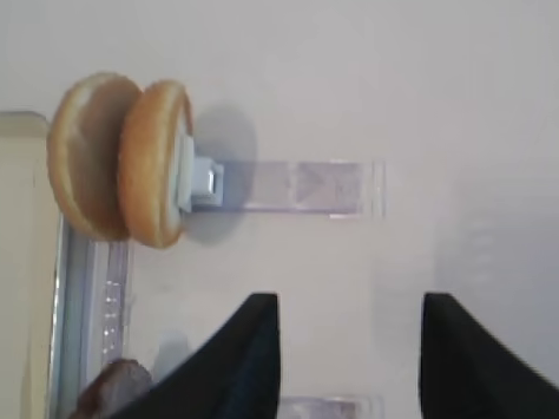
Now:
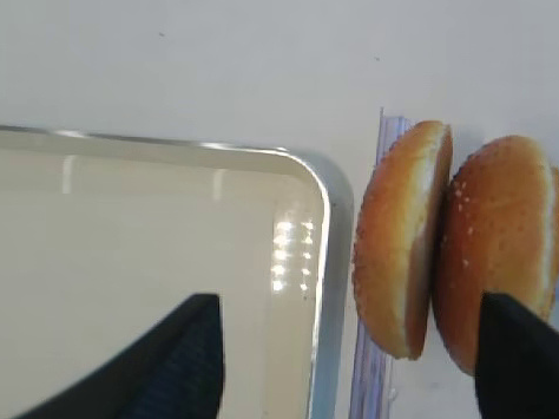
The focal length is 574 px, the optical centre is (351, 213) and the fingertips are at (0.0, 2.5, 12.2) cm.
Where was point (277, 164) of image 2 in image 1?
[34, 125]
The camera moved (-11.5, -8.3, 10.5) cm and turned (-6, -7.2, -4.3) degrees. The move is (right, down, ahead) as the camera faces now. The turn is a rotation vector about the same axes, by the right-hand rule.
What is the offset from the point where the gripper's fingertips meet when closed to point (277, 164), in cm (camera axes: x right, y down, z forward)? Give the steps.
Match in image 1: (34, 125)
Lens distortion: small
Corrected for the turn = (34, 125) rotated by (6, 7.2, 4.3) degrees = (126, 49)
Disparity in x = 126 - 277 = -151 px
Pixels from centre = 126 - 351 = -225 px
Depth = (focal length * move right - pixels from centre * move ahead) / disparity = (574 * (-11.5) - (-225) * 10.5) / (-151) = (-6601 - (-2362.5)) / (-151) = -4238.5 / (-151) = 28.1 cm
Right of the camera = (x - centre x) * depth / focal length = (277 - 351) * 28.1 / 574 = -3.6 cm
Down from the camera = (y - centre y) * depth / focal length = (164 - 213) * 28.1 / 574 = -2.4 cm
From the fingertips = (right, down, depth) - fingertips = (-3.6, -2.4, 28.1) - (0.0, 2.5, 12.2) = (-3.6, -4.9, 15.9) cm
Would closing now pinch that exact spot? no
